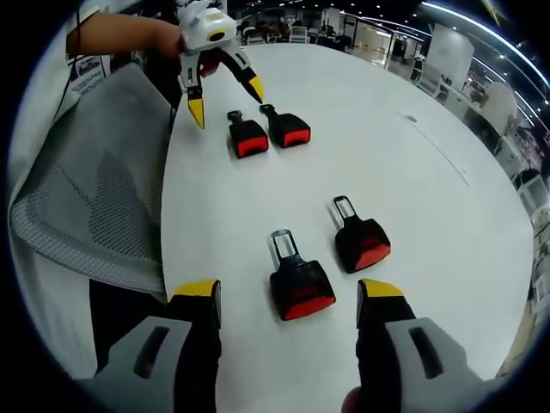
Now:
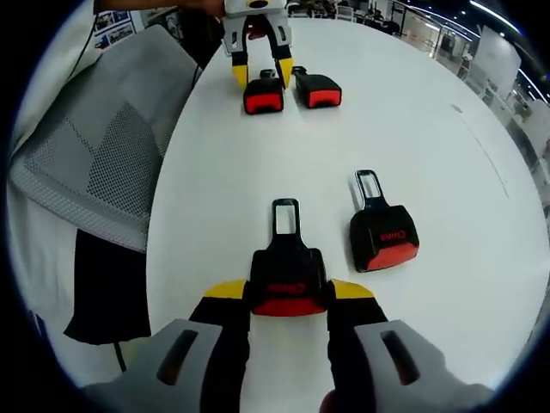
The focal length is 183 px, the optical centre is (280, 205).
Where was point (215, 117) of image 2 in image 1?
[201, 162]
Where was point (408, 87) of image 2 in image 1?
[365, 107]
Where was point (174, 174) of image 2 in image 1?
[175, 218]
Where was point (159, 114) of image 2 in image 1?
[144, 158]
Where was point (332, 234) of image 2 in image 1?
[322, 249]
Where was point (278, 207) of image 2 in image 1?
[276, 238]
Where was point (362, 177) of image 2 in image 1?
[338, 202]
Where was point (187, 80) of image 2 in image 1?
[164, 122]
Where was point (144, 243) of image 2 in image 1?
[160, 285]
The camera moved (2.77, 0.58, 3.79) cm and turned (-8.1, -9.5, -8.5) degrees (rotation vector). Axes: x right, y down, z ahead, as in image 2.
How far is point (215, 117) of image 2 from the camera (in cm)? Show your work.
Match in image 1: (201, 162)
Lens distortion: too large to triangulate
Depth by eye ≈ 23.1 cm
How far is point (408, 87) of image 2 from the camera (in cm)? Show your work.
Match in image 1: (365, 107)
Lens distortion: too large to triangulate
Depth by eye ≈ 29.5 cm
